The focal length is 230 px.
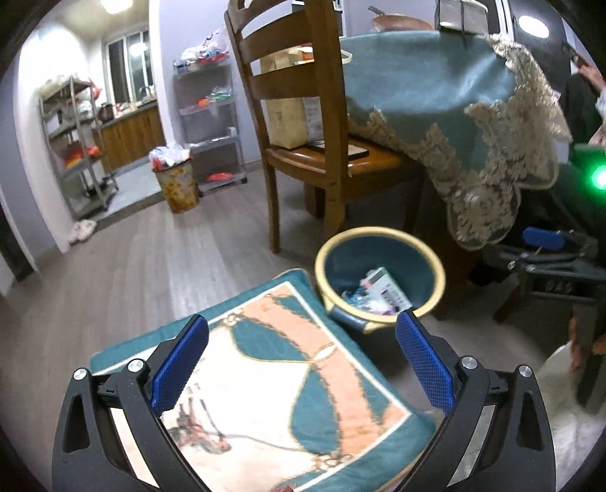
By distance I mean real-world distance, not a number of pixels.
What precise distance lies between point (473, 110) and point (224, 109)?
1.428 metres

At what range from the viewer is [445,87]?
0.296m

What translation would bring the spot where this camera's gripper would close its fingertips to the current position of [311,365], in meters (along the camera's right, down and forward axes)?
(0.012, 0.143, 0.196)

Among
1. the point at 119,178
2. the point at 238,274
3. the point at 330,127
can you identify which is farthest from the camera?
the point at 119,178

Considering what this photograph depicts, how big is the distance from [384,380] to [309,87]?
509mm

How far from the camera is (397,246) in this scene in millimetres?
523

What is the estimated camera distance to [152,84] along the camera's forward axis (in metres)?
2.246

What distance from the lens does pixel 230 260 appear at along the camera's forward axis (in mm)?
883

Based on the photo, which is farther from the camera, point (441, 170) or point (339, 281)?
point (339, 281)

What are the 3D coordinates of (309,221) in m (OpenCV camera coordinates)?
(0.027, -0.127, 1.052)

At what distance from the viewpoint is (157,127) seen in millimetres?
2318

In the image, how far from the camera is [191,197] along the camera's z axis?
1218mm

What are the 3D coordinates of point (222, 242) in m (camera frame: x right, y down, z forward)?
(-0.354, -0.032, 0.973)

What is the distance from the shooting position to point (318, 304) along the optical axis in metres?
0.412

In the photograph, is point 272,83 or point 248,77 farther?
point 248,77

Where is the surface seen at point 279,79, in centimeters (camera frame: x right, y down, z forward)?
(-5.2, -36.2, 39.6)

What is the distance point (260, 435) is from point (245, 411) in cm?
4.3

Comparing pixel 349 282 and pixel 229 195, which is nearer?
pixel 349 282

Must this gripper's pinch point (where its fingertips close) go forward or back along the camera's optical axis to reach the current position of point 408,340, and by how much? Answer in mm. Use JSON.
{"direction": "back", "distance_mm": 31}

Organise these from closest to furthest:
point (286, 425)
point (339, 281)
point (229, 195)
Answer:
point (286, 425), point (339, 281), point (229, 195)

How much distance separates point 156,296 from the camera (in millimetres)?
741

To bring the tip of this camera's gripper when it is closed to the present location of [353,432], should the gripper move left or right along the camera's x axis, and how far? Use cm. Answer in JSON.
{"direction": "right", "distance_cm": 6.7}

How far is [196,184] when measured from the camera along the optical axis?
1.269 m

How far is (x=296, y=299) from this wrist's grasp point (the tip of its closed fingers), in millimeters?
300

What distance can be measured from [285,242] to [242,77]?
64.3cm

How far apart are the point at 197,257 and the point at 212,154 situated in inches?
31.30

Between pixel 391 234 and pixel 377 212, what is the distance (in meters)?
0.603
